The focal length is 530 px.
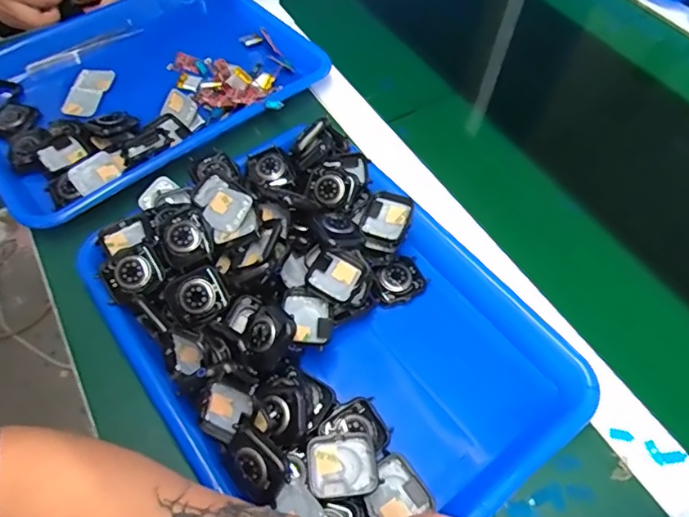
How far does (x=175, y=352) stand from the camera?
1.191ft

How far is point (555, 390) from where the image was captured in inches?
14.40

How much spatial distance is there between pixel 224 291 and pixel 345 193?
0.125 meters

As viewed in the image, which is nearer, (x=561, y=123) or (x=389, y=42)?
(x=389, y=42)

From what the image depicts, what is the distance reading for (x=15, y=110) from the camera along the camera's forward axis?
503 millimetres

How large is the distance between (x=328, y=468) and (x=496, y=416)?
0.123 meters

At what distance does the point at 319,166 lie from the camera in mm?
437

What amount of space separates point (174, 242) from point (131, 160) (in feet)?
0.413

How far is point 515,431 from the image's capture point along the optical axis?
362 mm

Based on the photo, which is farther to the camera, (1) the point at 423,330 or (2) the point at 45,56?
(2) the point at 45,56

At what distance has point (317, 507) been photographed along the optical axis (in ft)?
1.037

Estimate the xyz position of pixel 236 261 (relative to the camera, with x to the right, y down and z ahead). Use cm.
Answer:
(-8.0, 0.2, 38.7)

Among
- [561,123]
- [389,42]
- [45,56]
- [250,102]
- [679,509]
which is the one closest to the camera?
[679,509]

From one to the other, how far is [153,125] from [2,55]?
193 millimetres

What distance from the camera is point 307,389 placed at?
36.3cm

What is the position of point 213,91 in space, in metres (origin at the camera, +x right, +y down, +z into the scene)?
(-0.132, -0.168, 0.520)

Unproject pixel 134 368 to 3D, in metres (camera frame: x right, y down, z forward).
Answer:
(-0.148, 0.077, 0.367)

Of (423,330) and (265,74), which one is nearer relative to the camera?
(423,330)

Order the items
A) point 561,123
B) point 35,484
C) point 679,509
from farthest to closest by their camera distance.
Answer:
point 561,123
point 679,509
point 35,484

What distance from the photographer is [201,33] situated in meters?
0.626

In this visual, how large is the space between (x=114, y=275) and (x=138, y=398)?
91 millimetres

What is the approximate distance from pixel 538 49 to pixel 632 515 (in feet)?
5.295

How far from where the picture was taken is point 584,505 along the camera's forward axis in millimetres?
351
